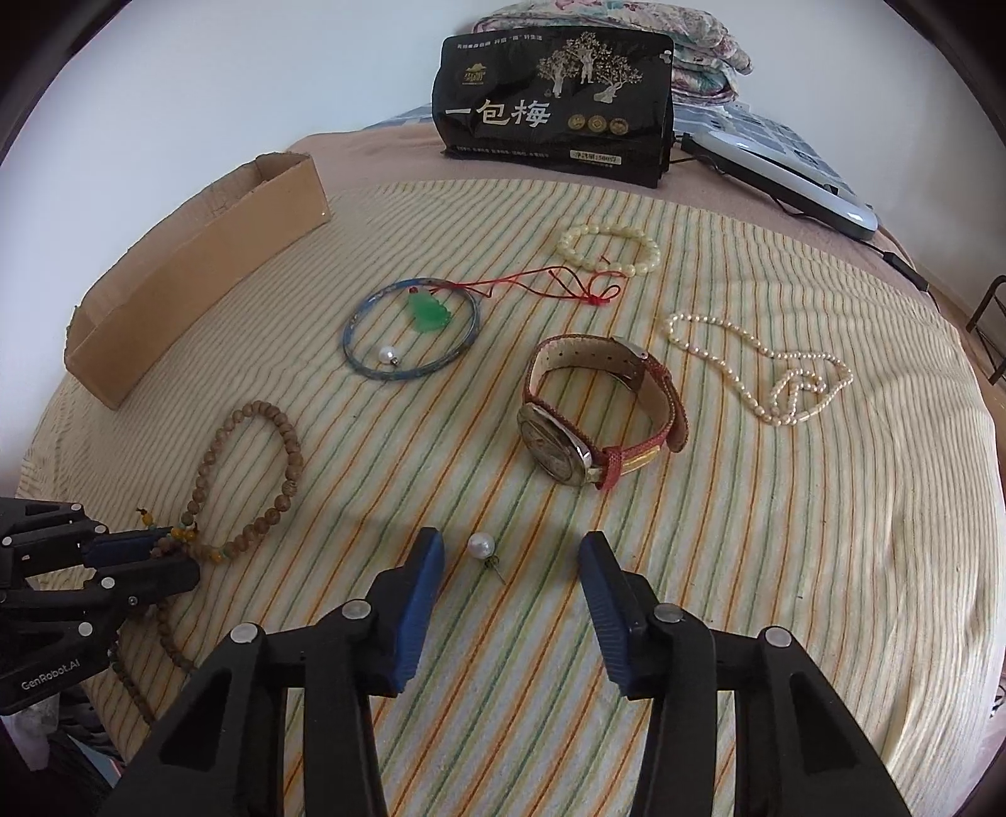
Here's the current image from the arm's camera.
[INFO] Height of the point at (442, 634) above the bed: 0 millimeters
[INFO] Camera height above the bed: 124 millimeters
